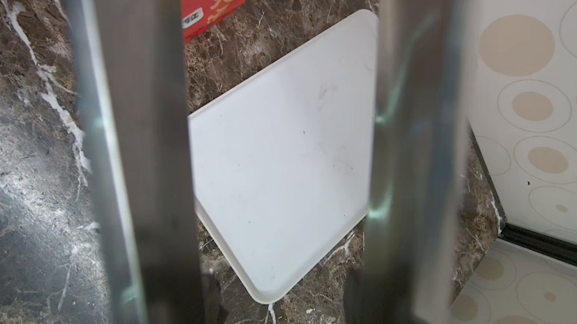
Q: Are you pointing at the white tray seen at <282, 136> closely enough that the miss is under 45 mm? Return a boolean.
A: false
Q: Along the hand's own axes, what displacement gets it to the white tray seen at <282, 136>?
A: 3 mm to the left / 97 mm down / 282 mm forward
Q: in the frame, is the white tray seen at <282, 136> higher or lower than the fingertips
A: higher
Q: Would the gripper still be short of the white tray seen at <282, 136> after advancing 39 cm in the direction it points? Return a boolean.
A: false
